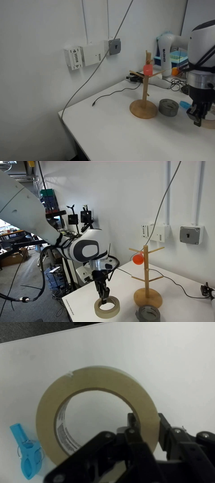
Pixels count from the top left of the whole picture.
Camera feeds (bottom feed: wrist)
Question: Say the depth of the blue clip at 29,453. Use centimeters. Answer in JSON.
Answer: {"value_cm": 33.6}

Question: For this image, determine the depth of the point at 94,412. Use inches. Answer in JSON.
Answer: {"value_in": 12.3}

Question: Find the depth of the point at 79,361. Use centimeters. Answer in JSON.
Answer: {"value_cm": 29.7}

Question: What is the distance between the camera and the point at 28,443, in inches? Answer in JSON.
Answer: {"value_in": 13.7}

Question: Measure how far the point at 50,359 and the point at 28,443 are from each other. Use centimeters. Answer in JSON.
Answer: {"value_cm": 17.9}

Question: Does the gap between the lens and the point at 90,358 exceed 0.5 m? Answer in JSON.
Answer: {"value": false}

